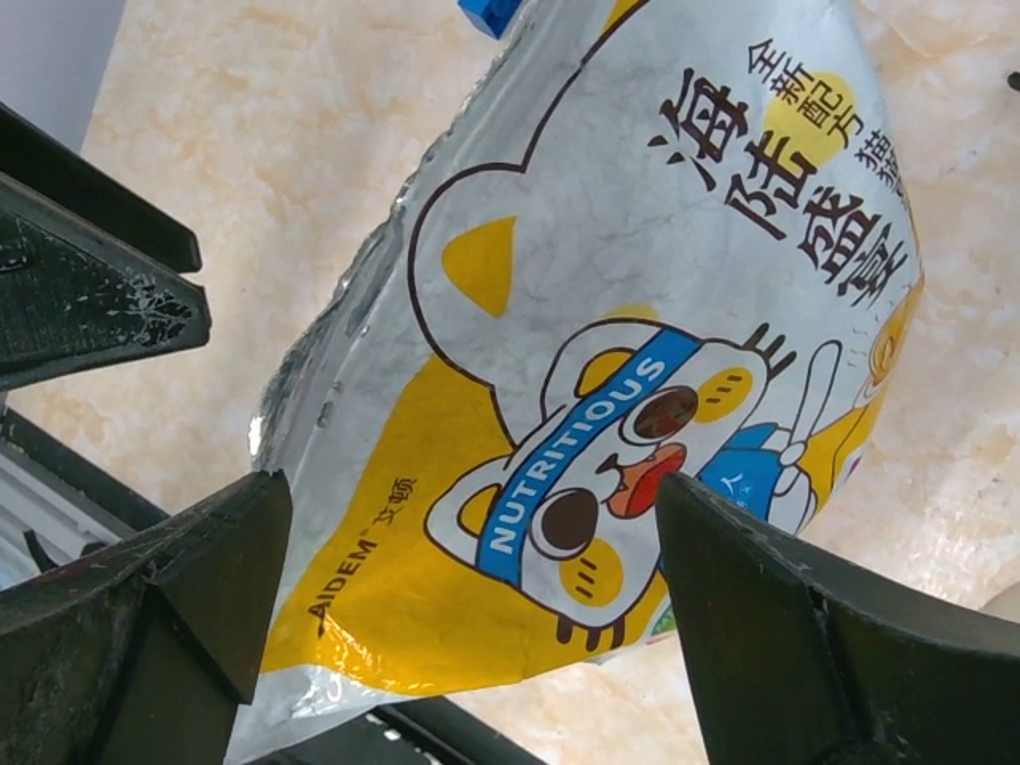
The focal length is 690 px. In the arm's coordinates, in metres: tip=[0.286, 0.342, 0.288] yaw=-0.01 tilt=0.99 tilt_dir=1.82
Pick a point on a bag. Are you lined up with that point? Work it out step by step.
Bag: at (617, 314)
Going straight down, the gripper lands at: (543, 470)
Gap right in the image ≈ 0.026 m
Gap up in the image ≈ 0.042 m
Image right, in the arm's axes = (cos(yaw), sin(yaw)) = (cos(-0.01), sin(-0.01)) = (1.000, -0.010)
Image up, in the arm's axes = (-sin(yaw), cos(yaw)) = (0.010, 1.000)
Move = gap right * image right + gap up * image up = 0.026 * (1.000, -0.010) + 0.042 * (0.010, 1.000) = (0.026, 0.042) m
Target = tip + move = (0.286, 0.342) + (0.026, 0.042) = (0.312, 0.384) m
Distance to move = sqrt(0.026^2 + 0.042^2) = 0.049 m
Lined up (within 0.02 m)? 0.049 >= 0.02, so no
